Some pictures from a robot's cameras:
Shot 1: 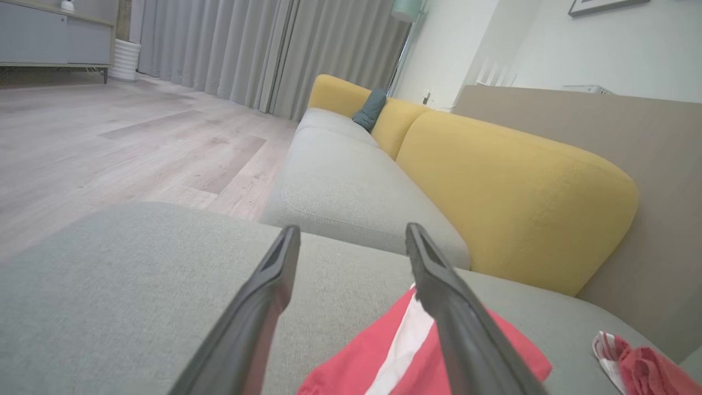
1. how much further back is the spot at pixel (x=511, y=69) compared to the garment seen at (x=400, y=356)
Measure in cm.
~150.6 cm
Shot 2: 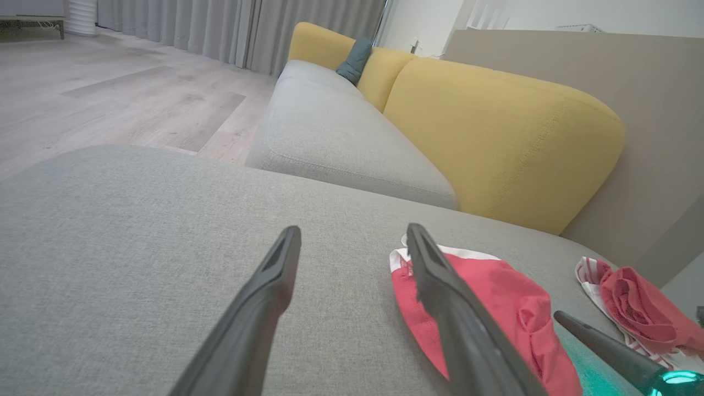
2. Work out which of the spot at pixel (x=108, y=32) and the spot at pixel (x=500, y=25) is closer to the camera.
the spot at pixel (x=500, y=25)
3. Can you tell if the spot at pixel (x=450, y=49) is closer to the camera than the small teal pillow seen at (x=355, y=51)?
yes
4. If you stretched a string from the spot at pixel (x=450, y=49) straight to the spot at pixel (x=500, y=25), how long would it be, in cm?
~34.2 cm
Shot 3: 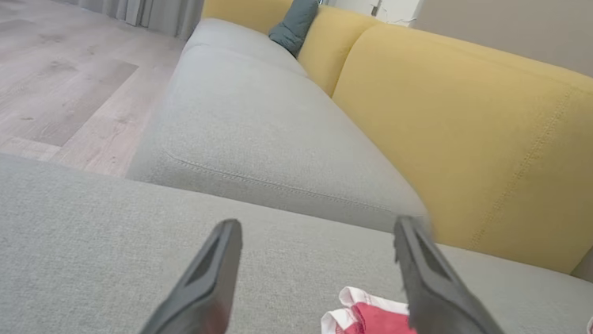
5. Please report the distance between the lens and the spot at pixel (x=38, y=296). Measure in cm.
~24.8 cm
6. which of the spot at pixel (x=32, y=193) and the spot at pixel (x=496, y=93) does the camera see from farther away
the spot at pixel (x=496, y=93)
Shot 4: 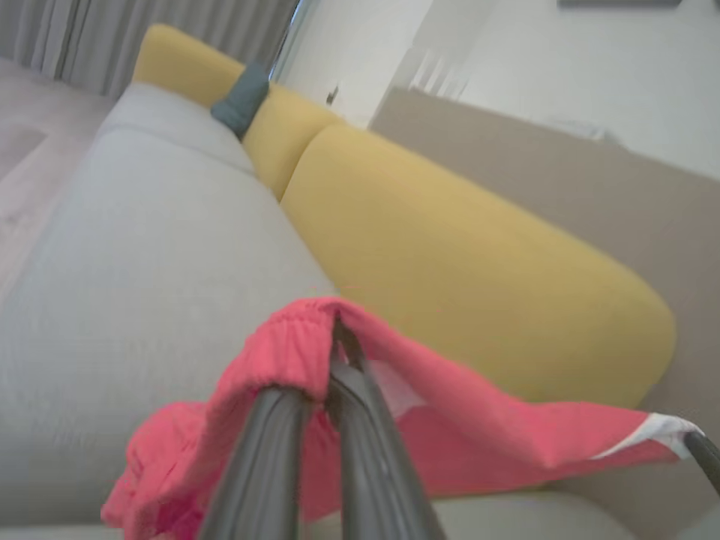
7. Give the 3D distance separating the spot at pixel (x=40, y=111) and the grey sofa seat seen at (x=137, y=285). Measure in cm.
~210.6 cm
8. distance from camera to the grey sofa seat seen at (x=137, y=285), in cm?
~44.7 cm
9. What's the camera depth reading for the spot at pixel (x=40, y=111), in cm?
~175.2 cm
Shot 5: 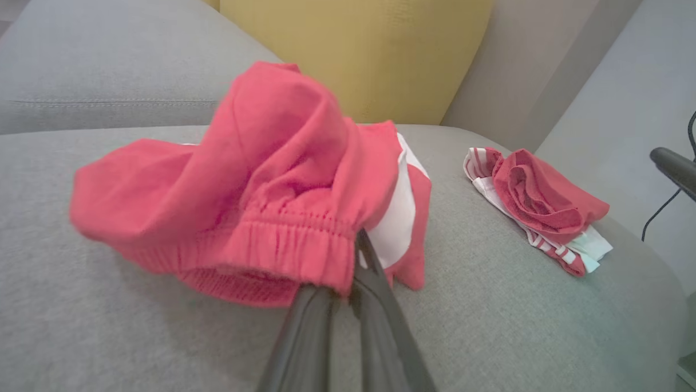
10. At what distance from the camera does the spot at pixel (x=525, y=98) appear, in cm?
~65.0 cm
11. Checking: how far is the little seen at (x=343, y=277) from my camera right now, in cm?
~7.2 cm
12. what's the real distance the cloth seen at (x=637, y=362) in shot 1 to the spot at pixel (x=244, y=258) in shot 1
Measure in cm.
~53.0 cm
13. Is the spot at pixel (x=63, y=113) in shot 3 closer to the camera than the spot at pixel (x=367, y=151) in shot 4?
no
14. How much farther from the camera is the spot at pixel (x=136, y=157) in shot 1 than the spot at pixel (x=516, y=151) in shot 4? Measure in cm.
23.1 cm
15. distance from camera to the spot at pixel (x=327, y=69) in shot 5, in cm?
~67.2 cm
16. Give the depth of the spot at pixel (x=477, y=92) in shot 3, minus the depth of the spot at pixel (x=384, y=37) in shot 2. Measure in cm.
-214.3 cm
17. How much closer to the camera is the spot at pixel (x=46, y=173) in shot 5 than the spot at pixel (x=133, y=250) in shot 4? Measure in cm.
31.5 cm
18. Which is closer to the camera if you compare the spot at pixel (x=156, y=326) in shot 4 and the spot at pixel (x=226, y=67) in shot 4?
the spot at pixel (x=156, y=326) in shot 4
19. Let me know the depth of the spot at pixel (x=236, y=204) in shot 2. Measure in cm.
~31.6 cm
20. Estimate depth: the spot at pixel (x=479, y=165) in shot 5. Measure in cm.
~35.3 cm
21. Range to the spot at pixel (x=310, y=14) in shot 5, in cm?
~69.8 cm
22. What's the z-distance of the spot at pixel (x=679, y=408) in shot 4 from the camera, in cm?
~63.5 cm
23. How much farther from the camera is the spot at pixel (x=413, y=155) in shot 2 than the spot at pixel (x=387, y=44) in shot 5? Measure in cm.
28.9 cm
